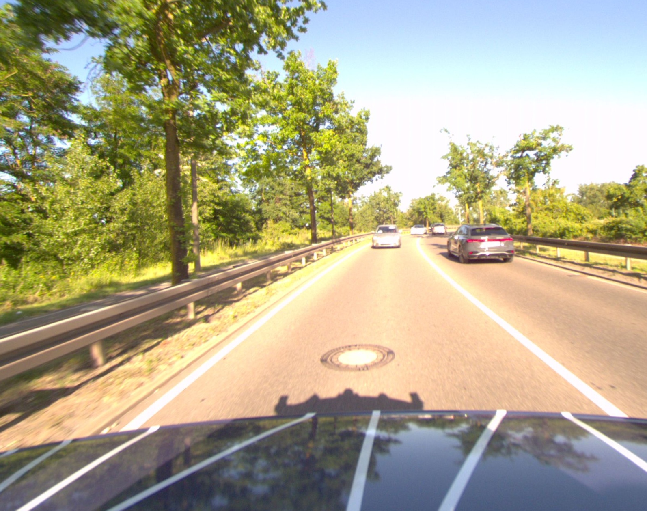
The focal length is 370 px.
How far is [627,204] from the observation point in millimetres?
21092

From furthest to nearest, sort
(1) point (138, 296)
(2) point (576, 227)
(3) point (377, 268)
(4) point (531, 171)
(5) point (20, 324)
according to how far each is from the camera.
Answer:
(2) point (576, 227)
(4) point (531, 171)
(3) point (377, 268)
(1) point (138, 296)
(5) point (20, 324)

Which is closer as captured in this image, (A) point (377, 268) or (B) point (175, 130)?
(B) point (175, 130)

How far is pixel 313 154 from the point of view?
18619 mm

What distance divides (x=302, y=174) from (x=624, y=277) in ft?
50.6

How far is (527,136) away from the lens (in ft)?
56.7

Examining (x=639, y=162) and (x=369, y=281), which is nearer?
(x=369, y=281)

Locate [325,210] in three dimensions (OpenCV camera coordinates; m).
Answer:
(0.76, -6.95, 56.89)

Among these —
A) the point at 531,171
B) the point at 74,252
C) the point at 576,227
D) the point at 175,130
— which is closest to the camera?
the point at 175,130

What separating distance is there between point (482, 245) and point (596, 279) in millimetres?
3111

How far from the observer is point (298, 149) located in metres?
19.9

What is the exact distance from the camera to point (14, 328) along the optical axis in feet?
25.5

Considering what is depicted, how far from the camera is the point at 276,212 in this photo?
4657 centimetres

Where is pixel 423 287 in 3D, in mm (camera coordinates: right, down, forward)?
(2577, 808, 9136)

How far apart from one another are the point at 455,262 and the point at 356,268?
153 inches

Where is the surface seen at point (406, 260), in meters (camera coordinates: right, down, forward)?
(3.68, 0.20, 15.55)

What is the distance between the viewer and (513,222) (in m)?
30.9

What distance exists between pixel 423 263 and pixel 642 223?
8.64 m

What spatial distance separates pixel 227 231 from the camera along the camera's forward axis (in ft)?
95.9

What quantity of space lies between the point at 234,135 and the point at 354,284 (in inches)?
192

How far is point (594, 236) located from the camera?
16.3 metres

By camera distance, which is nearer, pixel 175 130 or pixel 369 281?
pixel 175 130

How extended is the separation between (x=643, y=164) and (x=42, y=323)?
99.9ft
